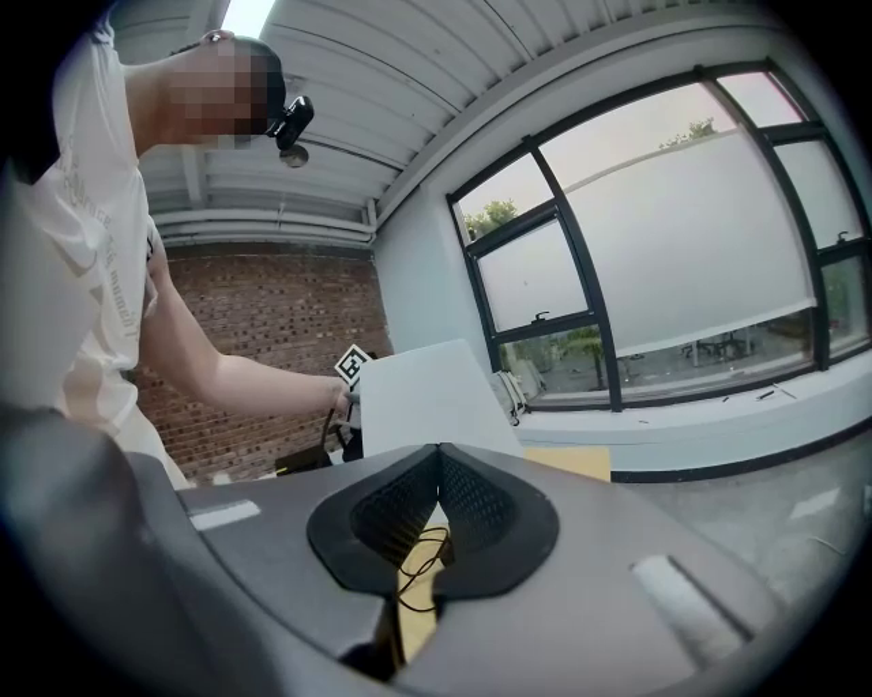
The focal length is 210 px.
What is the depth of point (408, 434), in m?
0.20
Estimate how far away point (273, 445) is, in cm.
139.0
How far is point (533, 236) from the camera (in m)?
1.41
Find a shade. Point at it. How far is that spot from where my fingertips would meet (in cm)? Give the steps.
Where the fingertips would meet: at (426, 437), depth ≈ 10.7 cm
Shade: at (421, 396), depth ≈ 21.1 cm
Ahead = object depth − fingertip depth = 21.1 − 10.7 = 10.4 cm
Right of the fingertips ≈ -1.2 cm
Down from the fingertips ≈ 0.6 cm
Distance = √(ahead² + right² + down²) = √(10.4² + (-1.2)² + 0.6²) = 10.5 cm
